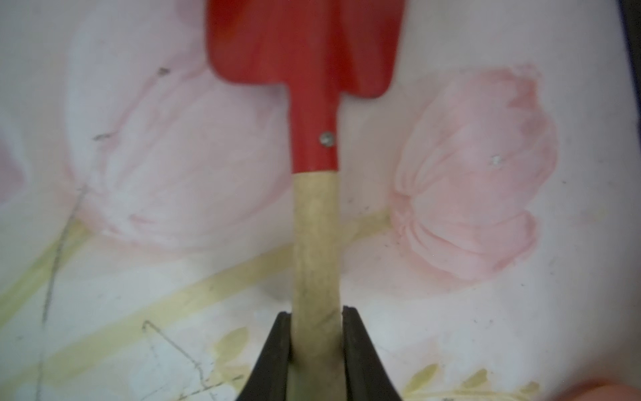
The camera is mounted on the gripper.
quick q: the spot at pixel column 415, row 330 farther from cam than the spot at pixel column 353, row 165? Yes.
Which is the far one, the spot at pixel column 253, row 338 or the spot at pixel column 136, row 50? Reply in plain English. It would be the spot at pixel column 253, row 338.
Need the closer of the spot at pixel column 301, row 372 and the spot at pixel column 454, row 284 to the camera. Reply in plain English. The spot at pixel column 301, row 372 is nearer the lens.
